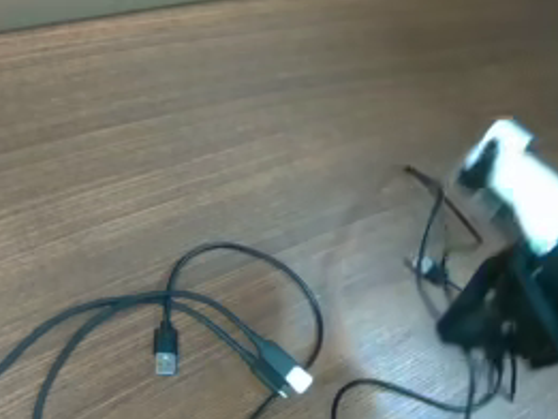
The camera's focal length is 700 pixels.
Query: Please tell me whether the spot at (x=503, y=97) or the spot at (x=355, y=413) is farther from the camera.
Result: the spot at (x=503, y=97)
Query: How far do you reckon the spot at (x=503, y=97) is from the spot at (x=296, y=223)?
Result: 328 millimetres
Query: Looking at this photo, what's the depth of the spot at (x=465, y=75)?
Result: 729 millimetres
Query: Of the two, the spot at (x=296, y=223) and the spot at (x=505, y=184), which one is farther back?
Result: the spot at (x=296, y=223)
